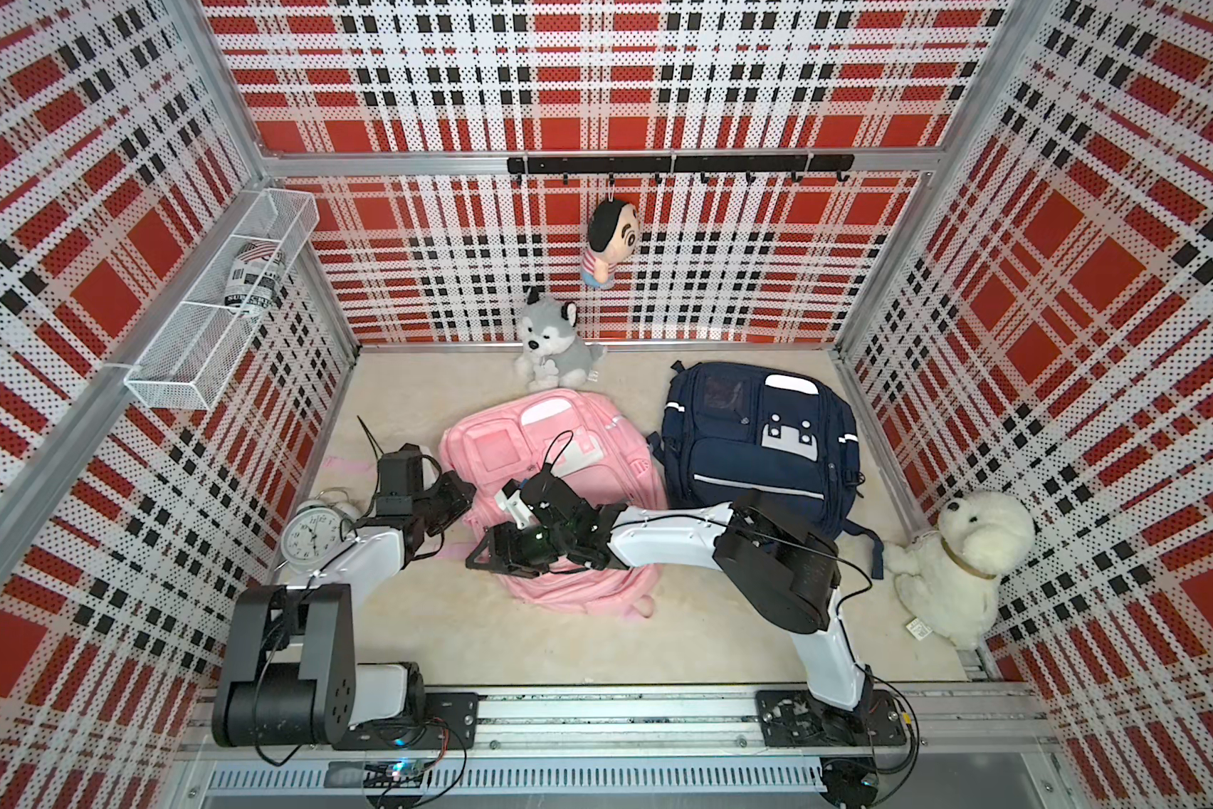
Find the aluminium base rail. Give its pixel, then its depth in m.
(692, 720), 0.760 m
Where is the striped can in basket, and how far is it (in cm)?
(253, 281), 74.8 cm
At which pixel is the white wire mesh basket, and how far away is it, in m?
(188, 359), 0.702 m
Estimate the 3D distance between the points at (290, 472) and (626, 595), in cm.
69.5
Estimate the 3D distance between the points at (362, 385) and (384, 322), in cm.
16.4
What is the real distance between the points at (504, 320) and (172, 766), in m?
0.956
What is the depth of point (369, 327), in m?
1.239
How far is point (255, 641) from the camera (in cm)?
43.6
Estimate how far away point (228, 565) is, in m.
0.843
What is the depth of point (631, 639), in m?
0.828
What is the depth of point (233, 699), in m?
0.421
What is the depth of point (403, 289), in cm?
116.0
